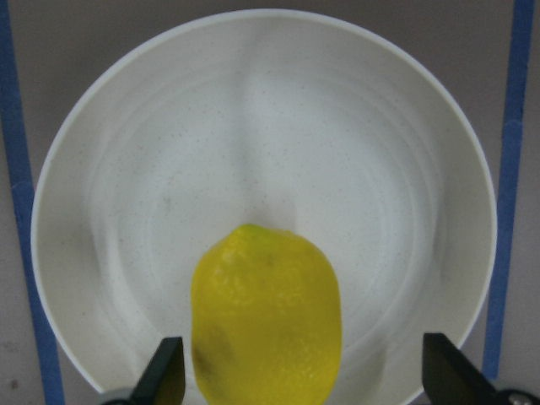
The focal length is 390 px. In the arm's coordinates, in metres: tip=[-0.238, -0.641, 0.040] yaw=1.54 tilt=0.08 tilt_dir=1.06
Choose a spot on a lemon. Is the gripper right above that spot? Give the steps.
Lemon: at (267, 325)
Going straight down, the gripper lands at: (300, 343)
Error right in the image ≈ -0.015 m
Error up in the image ≈ 0.020 m
Image right, in the arm's axes = (cos(yaw), sin(yaw)) = (cos(1.54), sin(1.54)) = (0.031, 1.000)
Image up, in the arm's axes = (-sin(yaw), cos(yaw)) = (-1.000, 0.031)
Move = error right * image right + error up * image up = -0.015 * (0.031, 1.000) + 0.020 * (-1.000, 0.031) = (-0.020, -0.014) m
Goal = tip + move = (-0.238, -0.641) + (-0.020, -0.014) = (-0.258, -0.655) m
Distance to move = sqrt((-0.020)^2 + (-0.014)^2) = 0.024 m
Lined up (within 0.02 m)? 0.024 >= 0.02, so no
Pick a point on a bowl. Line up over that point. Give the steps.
Bowl: at (276, 118)
Going straight down, the gripper lands at: (300, 343)
Error right in the image ≈ -0.005 m
Error up in the image ≈ 0.092 m
Image right, in the arm's axes = (cos(yaw), sin(yaw)) = (cos(1.54), sin(1.54)) = (0.031, 1.000)
Image up, in the arm's axes = (-sin(yaw), cos(yaw)) = (-1.000, 0.031)
Move = error right * image right + error up * image up = -0.005 * (0.031, 1.000) + 0.092 * (-1.000, 0.031) = (-0.092, -0.002) m
Goal = tip + move = (-0.238, -0.641) + (-0.092, -0.002) = (-0.330, -0.643) m
Distance to move = sqrt((-0.092)^2 + (-0.002)^2) = 0.092 m
Lined up before the move (within 0.02 m)? 0.092 >= 0.02, so no
